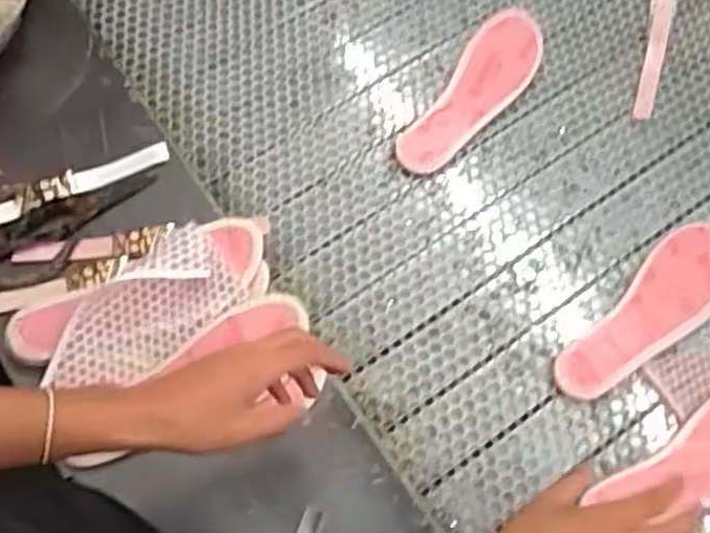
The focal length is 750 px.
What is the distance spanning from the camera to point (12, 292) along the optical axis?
763 millimetres

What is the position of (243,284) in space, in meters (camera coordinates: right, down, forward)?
(-0.104, 0.018, 0.728)

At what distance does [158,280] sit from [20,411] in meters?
0.266

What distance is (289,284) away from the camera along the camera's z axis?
0.760m

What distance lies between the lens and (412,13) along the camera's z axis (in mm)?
884

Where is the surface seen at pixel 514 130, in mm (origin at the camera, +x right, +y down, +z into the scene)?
(175, -149, 809)

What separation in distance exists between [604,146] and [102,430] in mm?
576

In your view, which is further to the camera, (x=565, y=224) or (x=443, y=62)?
(x=443, y=62)

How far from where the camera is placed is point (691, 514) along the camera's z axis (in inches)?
20.59

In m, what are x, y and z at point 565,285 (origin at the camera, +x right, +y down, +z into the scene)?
(0.214, 0.020, 0.741)

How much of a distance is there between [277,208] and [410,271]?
0.515 feet

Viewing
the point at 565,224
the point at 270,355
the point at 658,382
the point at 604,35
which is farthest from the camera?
the point at 604,35

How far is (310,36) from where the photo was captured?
34.64 inches

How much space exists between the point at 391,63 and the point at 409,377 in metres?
0.370

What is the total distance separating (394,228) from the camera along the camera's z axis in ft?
2.543

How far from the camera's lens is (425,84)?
2.781 feet

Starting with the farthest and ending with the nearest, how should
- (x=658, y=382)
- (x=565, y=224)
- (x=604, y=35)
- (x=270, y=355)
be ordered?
(x=604, y=35)
(x=565, y=224)
(x=658, y=382)
(x=270, y=355)

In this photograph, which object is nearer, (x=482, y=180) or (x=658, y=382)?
(x=658, y=382)

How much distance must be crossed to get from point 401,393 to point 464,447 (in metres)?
0.079

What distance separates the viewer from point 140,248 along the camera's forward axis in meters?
0.767

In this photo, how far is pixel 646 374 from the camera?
697 millimetres

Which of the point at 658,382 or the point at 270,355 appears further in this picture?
the point at 658,382

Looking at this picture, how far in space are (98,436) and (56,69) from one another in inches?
22.18
